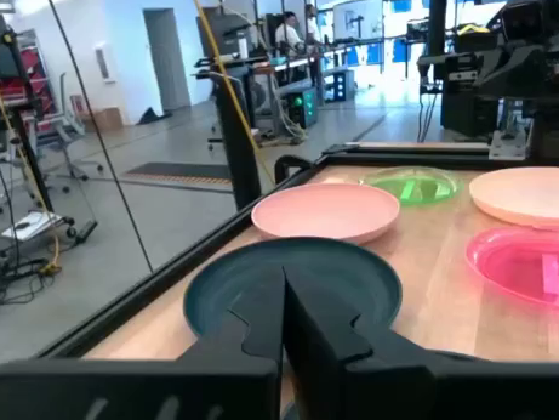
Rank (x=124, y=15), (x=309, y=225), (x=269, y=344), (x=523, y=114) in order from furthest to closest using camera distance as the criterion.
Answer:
(x=124, y=15)
(x=523, y=114)
(x=309, y=225)
(x=269, y=344)

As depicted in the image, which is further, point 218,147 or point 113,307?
point 218,147

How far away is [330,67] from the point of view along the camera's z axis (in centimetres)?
531.9

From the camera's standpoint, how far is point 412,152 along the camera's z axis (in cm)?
78.1

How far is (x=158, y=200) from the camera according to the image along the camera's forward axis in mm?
3253

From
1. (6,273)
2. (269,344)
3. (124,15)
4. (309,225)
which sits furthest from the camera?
(124,15)

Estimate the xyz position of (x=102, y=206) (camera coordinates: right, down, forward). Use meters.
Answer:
(-1.518, -0.026, 3.241)

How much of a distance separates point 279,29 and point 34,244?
11.572 ft

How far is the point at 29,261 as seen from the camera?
90.66 inches

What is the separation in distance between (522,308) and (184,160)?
4.113 metres

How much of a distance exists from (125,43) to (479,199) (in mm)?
6325

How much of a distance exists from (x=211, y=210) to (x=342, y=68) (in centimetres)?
324.2

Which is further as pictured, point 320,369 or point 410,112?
point 410,112

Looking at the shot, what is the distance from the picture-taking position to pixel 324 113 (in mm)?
5420

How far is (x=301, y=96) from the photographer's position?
4.927 metres

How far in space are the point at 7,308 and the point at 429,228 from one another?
2.239m

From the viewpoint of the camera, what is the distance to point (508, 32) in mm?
512

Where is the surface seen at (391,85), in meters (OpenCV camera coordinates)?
(1.448, -1.628, 5.313)

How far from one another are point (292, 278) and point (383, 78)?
5.655 m

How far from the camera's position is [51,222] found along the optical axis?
8.459ft

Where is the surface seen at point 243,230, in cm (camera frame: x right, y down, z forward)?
(-5.2, 2.8, 55.0)

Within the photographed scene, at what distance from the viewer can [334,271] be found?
0.415m

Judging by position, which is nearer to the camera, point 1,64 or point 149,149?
point 1,64
